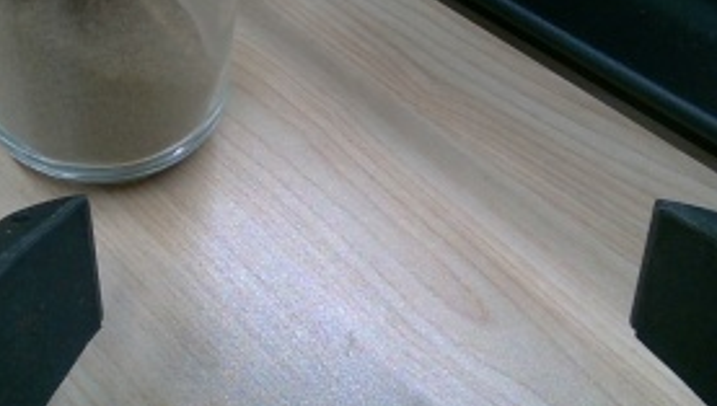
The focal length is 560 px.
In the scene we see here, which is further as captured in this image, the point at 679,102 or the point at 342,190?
the point at 679,102

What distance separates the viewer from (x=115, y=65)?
0.342 feet

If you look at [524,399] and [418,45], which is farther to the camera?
[418,45]

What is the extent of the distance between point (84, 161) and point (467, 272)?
3.74 inches

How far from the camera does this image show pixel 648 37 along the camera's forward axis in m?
0.23

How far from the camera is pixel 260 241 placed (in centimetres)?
13.4

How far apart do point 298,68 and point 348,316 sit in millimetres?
86

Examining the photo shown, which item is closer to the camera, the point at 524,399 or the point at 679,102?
the point at 524,399

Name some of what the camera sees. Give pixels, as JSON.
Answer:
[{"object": "glass jar", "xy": [89, 32]}]

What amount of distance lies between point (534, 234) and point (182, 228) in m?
0.09

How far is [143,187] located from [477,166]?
0.310 feet

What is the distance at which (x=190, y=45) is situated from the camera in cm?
11.3

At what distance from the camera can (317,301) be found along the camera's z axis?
0.422 feet

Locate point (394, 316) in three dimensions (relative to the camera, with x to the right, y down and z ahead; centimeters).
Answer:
(0.8, 2.6, 13.2)

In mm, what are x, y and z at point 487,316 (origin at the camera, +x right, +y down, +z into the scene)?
(30, 27, 138)

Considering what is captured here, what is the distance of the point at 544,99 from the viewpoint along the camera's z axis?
0.20m

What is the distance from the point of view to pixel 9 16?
0.301 ft

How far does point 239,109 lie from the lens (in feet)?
0.52
